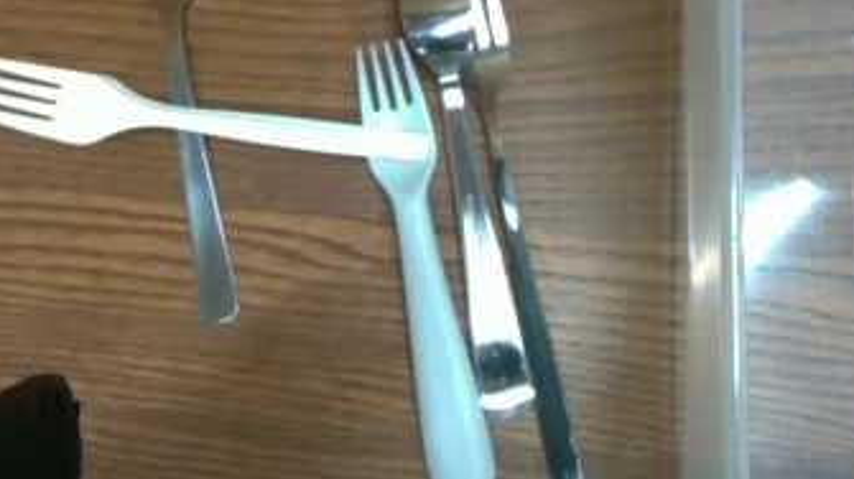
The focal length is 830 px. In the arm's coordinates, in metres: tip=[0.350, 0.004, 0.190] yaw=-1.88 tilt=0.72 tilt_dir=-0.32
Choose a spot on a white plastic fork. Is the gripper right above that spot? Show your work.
White plastic fork: pixel (62, 105)
Spot straight below the gripper: (478, 369)
Error right in the picture ≈ -0.155 m
Error up in the picture ≈ 0.093 m
Picture right, in the arm's axes = (cos(yaw), sin(yaw)) = (cos(-1.88), sin(-1.88)) = (-0.304, -0.953)
Picture up, in the arm's axes = (-sin(yaw), cos(yaw)) = (0.953, -0.304)
Move = error right × picture right + error up × picture up = -0.155 × (-0.304, -0.953) + 0.093 × (0.953, -0.304) = (0.136, 0.119) m
Target = tip + move = (0.350, 0.004) + (0.136, 0.119) = (0.486, 0.123) m
Length of the move = √(0.136² + 0.119²) = 0.181 m
Lined up (within 0.02 m)? 0.181 ≥ 0.02, so no
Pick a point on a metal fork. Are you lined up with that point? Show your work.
Metal fork: pixel (437, 11)
Spot straight below the gripper: (478, 369)
Error right in the picture ≈ -0.017 m
Error up in the picture ≈ 0.128 m
Picture right, in the arm's axes = (cos(yaw), sin(yaw)) = (cos(-1.88), sin(-1.88)) = (-0.304, -0.953)
Picture up, in the arm's axes = (-sin(yaw), cos(yaw)) = (0.953, -0.304)
Move = error right × picture right + error up × picture up = -0.017 × (-0.304, -0.953) + 0.128 × (0.953, -0.304) = (0.127, -0.023) m
Target = tip + move = (0.350, 0.004) + (0.127, -0.023) = (0.477, -0.019) m
Length of the move = √(0.127² + (-0.023)²) = 0.129 m
Lined up (within 0.02 m)? 0.129 ≥ 0.02, so no
